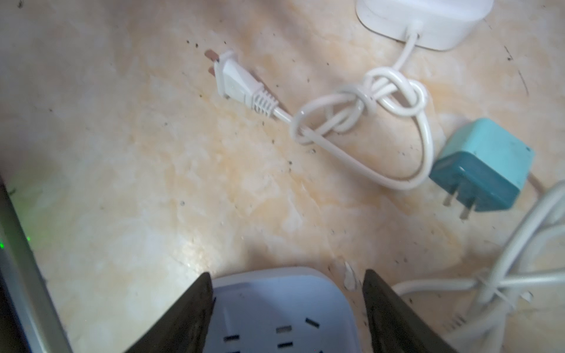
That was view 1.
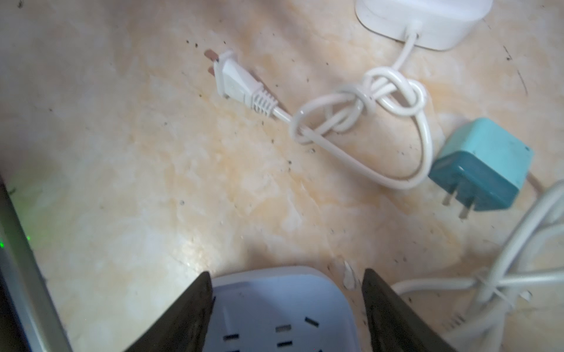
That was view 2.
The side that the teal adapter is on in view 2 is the right.
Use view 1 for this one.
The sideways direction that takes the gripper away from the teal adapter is left.
